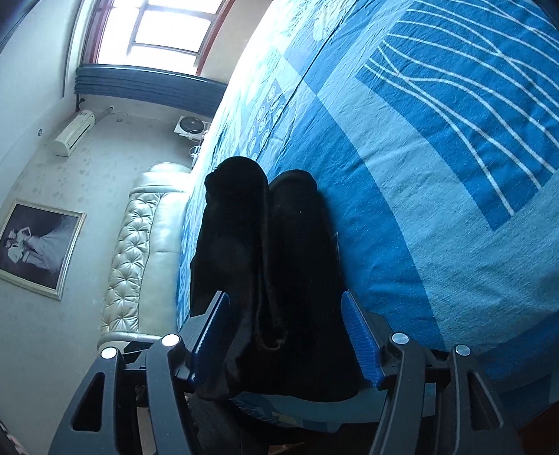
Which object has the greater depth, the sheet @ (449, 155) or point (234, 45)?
Point (234, 45)
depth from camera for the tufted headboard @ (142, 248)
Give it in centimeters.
146.7 centimeters
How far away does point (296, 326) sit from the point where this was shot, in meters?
0.130 meters
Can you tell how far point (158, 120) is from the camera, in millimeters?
2741 millimeters
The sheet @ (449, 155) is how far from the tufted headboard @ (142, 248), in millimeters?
1780 millimeters
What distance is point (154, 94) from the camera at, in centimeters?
234.7 centimeters
